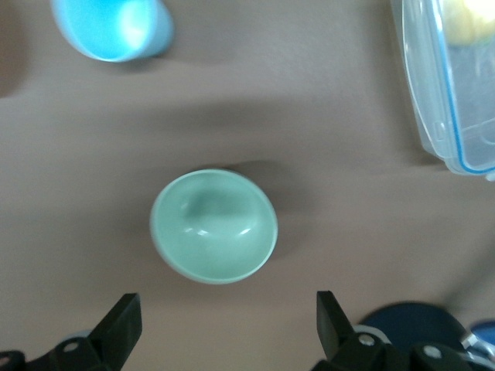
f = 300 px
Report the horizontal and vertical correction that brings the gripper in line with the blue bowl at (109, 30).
0.128 m left, 0.199 m up

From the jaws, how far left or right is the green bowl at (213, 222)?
0.031 m left

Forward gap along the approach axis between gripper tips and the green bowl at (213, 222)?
0.208 m

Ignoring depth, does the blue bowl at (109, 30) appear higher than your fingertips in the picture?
yes

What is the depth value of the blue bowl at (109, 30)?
0.296 m

